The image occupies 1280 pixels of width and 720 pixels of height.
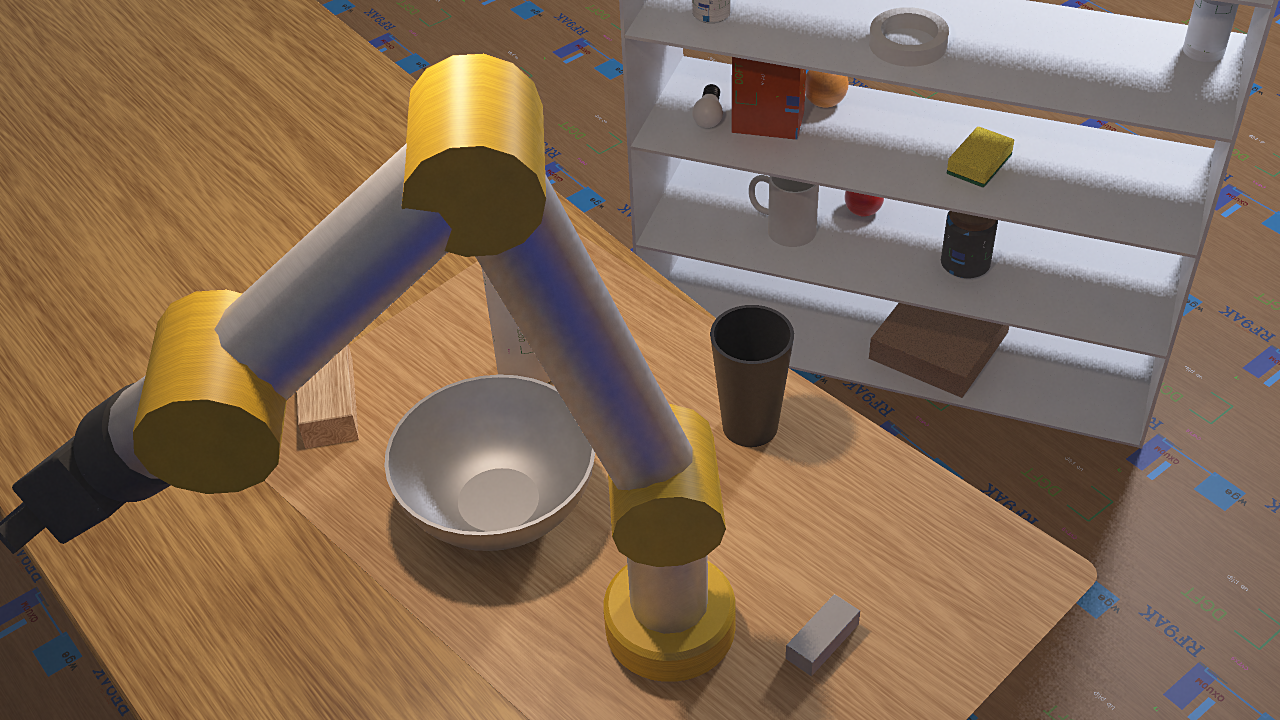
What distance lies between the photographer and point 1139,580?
211.0cm

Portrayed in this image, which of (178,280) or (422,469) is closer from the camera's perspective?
(422,469)

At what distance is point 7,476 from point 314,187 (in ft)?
1.37

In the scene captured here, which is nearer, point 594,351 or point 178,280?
point 594,351

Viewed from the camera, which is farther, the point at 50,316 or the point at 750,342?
the point at 50,316

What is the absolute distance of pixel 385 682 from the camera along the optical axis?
3.590ft

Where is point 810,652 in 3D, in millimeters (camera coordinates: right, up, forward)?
(122, -209, 1076)

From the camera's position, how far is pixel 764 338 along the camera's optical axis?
121.3 centimetres

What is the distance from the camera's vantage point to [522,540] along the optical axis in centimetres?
112.5

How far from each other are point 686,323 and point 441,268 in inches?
9.48

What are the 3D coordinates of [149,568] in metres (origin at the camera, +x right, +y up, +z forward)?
(-0.382, -0.162, 1.174)

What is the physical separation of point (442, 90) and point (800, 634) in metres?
0.51

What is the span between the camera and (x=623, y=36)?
2076 mm

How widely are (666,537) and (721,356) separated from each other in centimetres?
22.8

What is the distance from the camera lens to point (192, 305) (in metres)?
0.79

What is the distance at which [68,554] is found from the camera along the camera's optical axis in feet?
3.90

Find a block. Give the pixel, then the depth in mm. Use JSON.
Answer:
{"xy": [822, 634], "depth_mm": 1086}

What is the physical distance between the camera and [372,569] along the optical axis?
45.86 inches
